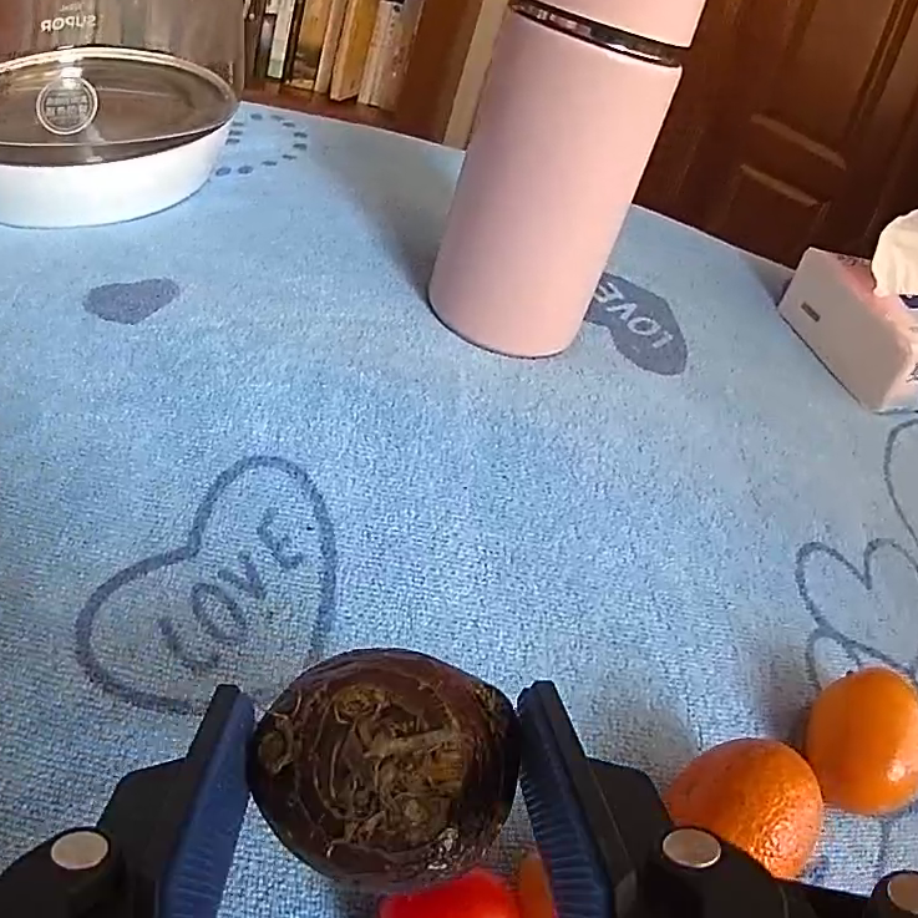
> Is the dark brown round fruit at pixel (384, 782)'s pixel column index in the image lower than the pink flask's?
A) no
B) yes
B)
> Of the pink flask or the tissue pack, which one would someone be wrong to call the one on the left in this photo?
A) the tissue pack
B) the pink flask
A)
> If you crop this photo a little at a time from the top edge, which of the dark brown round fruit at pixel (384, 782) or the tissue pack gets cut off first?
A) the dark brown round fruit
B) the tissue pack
B)
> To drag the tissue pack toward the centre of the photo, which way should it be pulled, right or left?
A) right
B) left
B)
